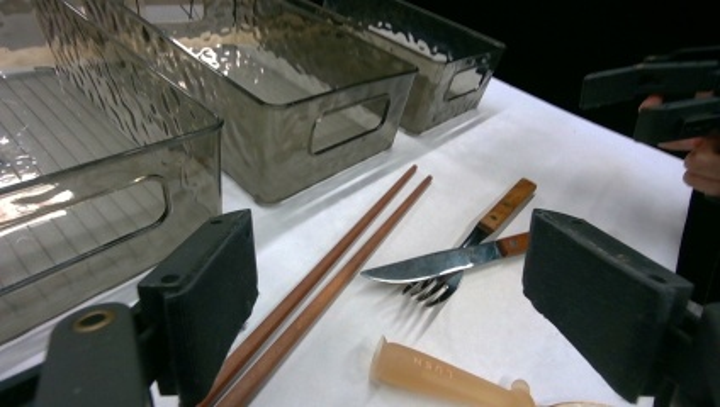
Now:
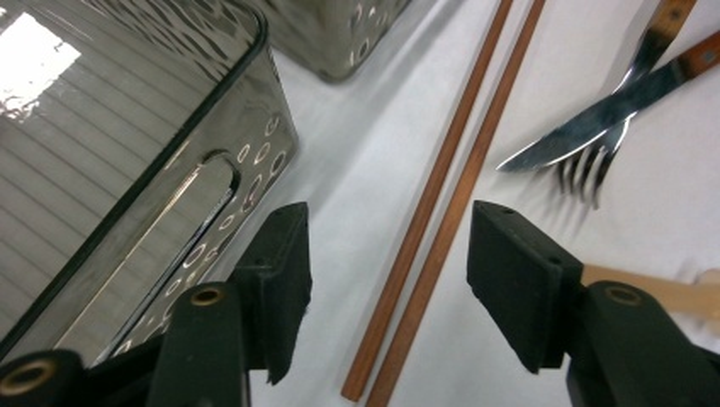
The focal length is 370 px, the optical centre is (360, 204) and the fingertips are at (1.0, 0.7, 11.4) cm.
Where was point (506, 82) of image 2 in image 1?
[382, 230]
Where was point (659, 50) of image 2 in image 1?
[484, 234]
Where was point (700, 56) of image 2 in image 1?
[509, 242]
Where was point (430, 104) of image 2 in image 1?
[326, 233]
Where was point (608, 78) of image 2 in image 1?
[453, 246]
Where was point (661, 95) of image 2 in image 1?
[486, 261]
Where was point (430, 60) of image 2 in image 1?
[334, 209]
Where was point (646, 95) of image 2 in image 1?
[475, 257]
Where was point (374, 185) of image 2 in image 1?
[268, 270]
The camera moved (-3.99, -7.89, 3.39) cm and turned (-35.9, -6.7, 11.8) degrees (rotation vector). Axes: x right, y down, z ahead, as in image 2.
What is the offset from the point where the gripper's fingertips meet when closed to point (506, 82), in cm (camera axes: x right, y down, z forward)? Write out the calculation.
Match in image 1: (382, 230)
Lens distortion: small
With the camera's turn undone = (382, 230) rotated by (35.9, 6.7, -11.8) degrees = (413, -38)
Disparity in y = -38 - 82 = -120 px
Pixels from centre = -38 - 204 = -242 px
Depth = (focal length × move down - pixels from centre × move ahead) / disparity = (370 × (-7.89) - (-242) × 3.39) / (-120) = (-2919.3 - (-820.38)) / (-120) = -2098.92 / (-120) = 17.5 cm
Right of the camera = (x - centre x) × depth / focal length = (506 - 360) × 17.5 / 370 = 6.9 cm
Down from the camera = (y - centre y) × depth / focal length = (82 - 204) × 17.5 / 370 = -5.8 cm
From the fingertips = (right, down, depth) - fingertips = (6.9, -5.8, 17.5) - (1.0, 0.7, 11.4) = (5.9, -6.5, 6.1) cm
Would the fingertips close on that exact spot? no
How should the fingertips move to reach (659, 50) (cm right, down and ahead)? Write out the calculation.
Match in image 1: (484, 234)
Lens distortion: small
With the camera's turn undone = (484, 234) rotated by (35.9, 6.7, -11.8) degrees = (542, -67)
Disparity in x = 542 - 659 = -117 px
Pixels from centre = 542 - 360 = 182 px
Depth = (focal length × move right - pixels from centre × move ahead) / disparity = (370 × (-3.99) - 182 × 3.39) / (-117) = (-1476.3 - 616.98) / (-117) = -2093.28 / (-117) = 17.9 cm
Right of the camera ≈ 14.7 cm
Down from the camera ≈ -7.6 cm
From the fingertips = (right, down, depth) - fingertips = (14.7, -7.6, 17.9) - (1.0, 0.7, 11.4) = (13.7, -8.3, 6.5) cm
Would the fingertips close on that exact spot? no
